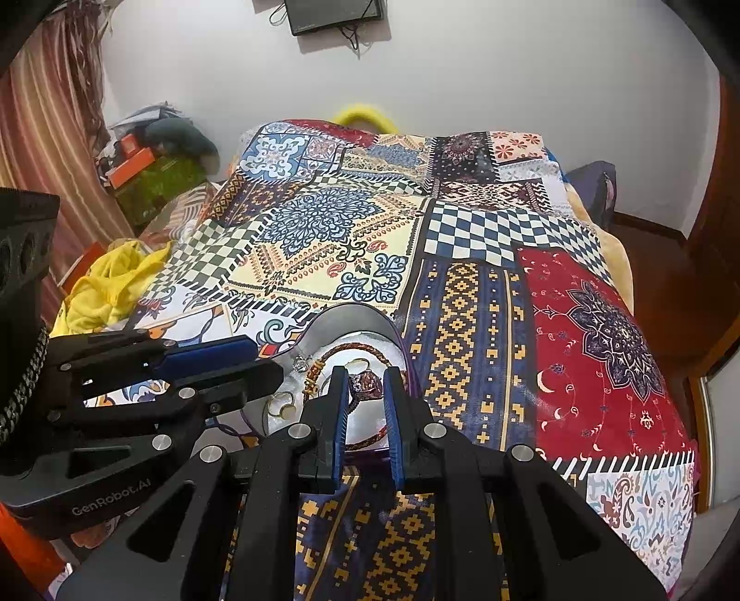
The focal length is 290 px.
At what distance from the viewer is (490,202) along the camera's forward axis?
0.437 meters

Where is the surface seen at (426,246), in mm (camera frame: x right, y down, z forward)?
(58, -52, 244)

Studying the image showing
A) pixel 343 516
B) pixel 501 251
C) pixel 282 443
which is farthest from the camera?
pixel 501 251

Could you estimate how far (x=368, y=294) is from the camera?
228mm

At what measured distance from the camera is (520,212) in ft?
0.968

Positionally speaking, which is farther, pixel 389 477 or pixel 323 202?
pixel 323 202

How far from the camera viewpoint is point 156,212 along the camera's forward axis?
1231 mm

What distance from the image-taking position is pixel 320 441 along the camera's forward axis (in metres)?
0.077

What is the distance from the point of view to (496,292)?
19.4cm

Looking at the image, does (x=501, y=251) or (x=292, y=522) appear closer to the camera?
(x=292, y=522)

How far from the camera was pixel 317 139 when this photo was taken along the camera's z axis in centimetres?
53.7

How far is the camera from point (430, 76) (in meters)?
0.913

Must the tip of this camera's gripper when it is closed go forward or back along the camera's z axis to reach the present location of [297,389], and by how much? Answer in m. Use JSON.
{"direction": "forward", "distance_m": 0.033}

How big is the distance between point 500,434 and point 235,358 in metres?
0.144

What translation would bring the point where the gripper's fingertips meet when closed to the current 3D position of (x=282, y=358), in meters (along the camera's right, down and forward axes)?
(-0.049, -0.004, 0.039)

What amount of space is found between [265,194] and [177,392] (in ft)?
1.543

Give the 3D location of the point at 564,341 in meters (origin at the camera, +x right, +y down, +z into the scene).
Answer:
(0.135, 0.023, 0.153)

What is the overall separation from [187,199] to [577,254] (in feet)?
4.004

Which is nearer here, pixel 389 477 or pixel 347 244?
pixel 389 477

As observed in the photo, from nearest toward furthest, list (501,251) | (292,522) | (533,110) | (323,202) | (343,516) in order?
1. (292,522)
2. (343,516)
3. (501,251)
4. (323,202)
5. (533,110)

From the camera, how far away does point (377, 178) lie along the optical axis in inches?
19.14

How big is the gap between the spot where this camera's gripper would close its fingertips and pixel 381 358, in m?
0.025

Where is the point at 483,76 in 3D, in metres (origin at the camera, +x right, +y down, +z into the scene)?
(0.524, -0.987, 0.841)

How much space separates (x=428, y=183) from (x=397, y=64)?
920mm

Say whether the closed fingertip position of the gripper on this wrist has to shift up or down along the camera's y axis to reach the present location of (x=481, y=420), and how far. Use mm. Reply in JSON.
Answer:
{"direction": "down", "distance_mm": 26}

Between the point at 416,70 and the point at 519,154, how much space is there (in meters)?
0.846

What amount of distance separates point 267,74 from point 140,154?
77.5 centimetres
